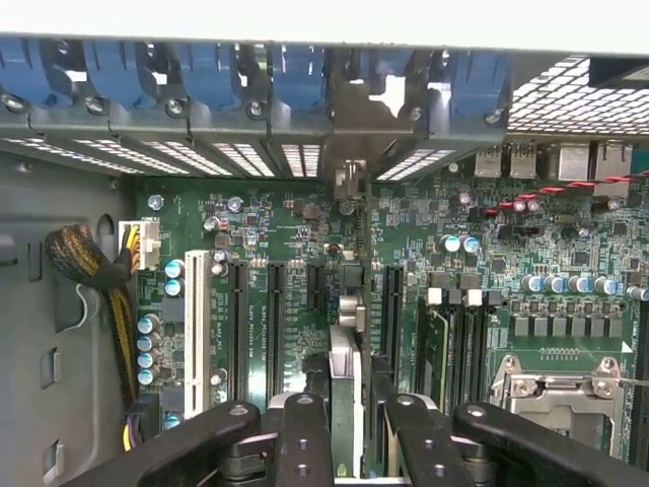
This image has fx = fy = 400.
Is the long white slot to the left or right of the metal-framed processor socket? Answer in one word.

Left

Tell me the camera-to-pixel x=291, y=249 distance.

21.2cm

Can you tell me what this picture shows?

A black robotic gripper reaches into an open computer case, over a green circuit board with expansion slots, capacitors, cables and a metal-framed processor socket.

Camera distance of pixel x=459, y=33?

6.1cm

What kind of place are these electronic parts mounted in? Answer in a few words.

Inside an open computer case

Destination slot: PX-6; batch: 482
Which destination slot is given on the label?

PX-6

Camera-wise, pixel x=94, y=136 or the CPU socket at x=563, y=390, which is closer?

pixel x=94, y=136

